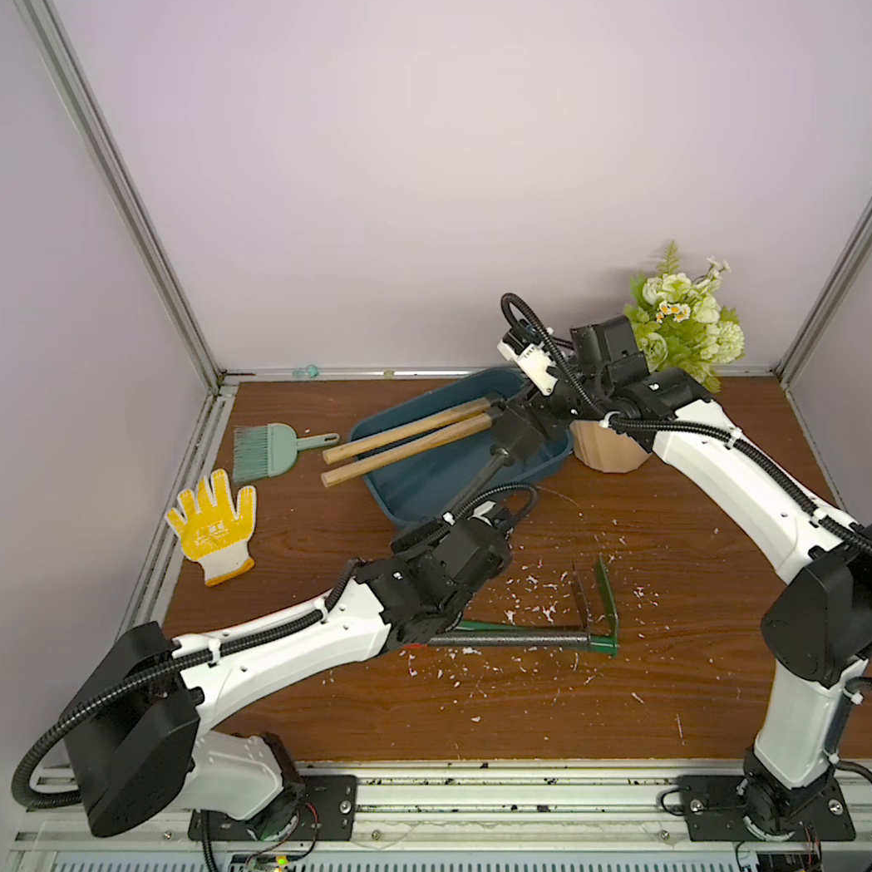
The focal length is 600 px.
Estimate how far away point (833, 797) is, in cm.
74.9
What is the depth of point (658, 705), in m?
0.830
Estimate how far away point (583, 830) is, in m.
0.737
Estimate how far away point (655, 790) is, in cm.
76.8
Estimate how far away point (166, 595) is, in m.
0.958
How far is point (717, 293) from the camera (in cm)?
87.6
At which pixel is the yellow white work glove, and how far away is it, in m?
(216, 534), 1.004 m
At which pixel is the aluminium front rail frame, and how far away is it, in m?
(405, 811), 0.765 m
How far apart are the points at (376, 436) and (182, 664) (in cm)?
62.0
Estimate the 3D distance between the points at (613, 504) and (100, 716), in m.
0.809
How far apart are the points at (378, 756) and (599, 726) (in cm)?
29.8
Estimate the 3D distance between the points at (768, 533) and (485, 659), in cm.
48.6
